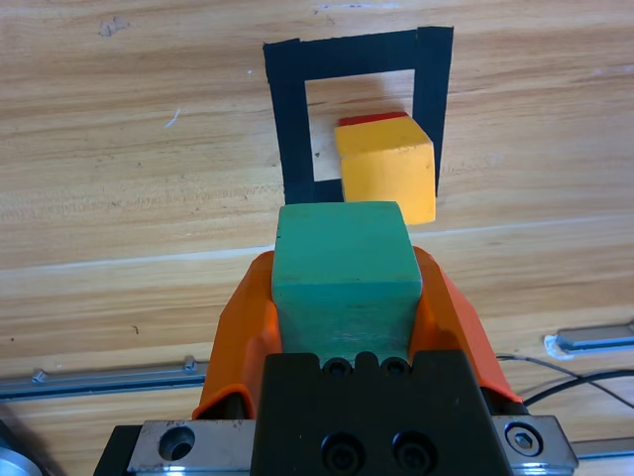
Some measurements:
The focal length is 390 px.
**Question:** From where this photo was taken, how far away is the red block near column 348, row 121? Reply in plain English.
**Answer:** Measured from the camera, the red block near column 348, row 121 is 233 mm away.

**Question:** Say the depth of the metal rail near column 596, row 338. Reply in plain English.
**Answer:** The camera sees the metal rail near column 596, row 338 at a depth of 332 mm.

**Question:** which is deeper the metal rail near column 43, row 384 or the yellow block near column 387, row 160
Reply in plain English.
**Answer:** Of the pair the metal rail near column 43, row 384 and the yellow block near column 387, row 160, the one farther out is the metal rail.

